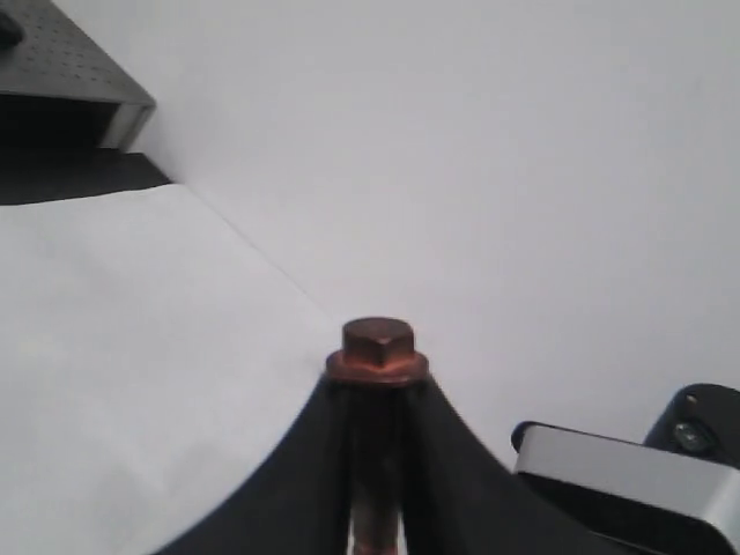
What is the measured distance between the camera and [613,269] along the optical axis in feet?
1.96

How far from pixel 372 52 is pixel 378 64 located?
0.01 metres

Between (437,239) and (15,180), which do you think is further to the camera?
(437,239)

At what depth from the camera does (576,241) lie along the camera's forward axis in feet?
1.97

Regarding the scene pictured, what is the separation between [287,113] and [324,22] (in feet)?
0.35

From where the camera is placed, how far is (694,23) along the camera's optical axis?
0.51m

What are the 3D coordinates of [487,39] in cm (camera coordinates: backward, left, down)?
(-57.4, -11.6, -21.3)

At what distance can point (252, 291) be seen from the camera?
0.56m

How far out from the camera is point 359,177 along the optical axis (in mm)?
651

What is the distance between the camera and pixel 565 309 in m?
0.62

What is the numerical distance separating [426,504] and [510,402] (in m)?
0.64

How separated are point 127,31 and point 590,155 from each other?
0.54m

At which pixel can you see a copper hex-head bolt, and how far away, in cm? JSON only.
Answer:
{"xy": [378, 353], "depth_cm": 10.6}

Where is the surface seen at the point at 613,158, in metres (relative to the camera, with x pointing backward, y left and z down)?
(-0.566, -0.239, -0.092)

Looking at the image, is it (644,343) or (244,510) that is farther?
(644,343)

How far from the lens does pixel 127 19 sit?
0.67 m

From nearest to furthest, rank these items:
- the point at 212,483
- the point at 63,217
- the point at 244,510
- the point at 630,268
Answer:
the point at 244,510
the point at 212,483
the point at 63,217
the point at 630,268

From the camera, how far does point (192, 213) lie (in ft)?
1.94
